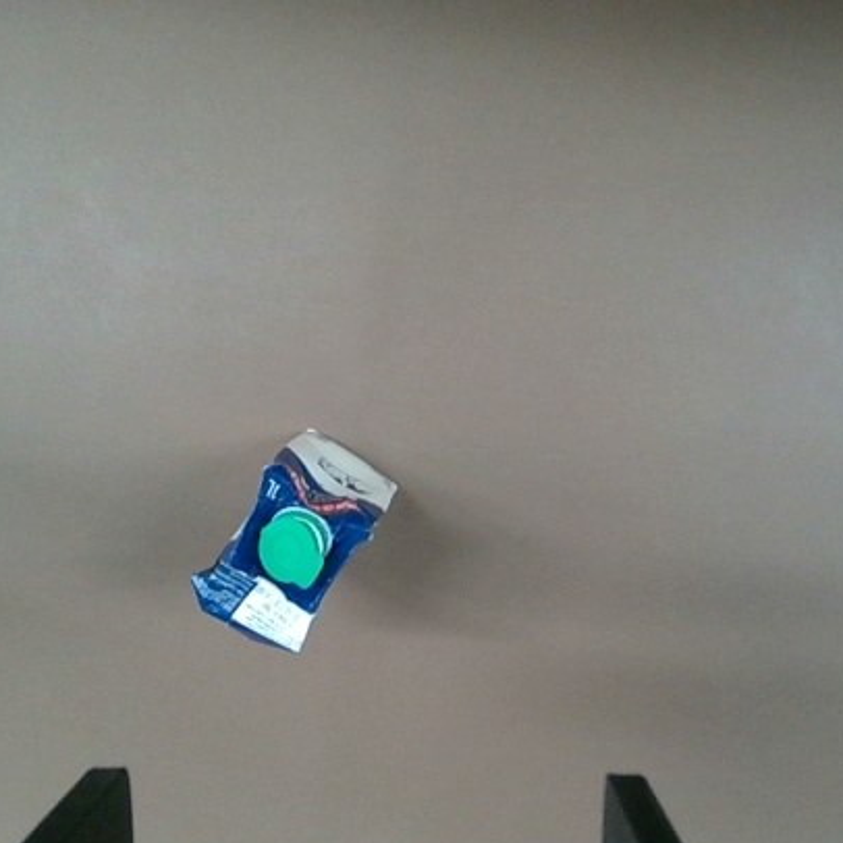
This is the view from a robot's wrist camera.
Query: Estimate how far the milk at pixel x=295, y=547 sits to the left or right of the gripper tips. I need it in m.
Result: left 0.048
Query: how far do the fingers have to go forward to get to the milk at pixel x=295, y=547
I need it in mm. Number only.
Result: 210
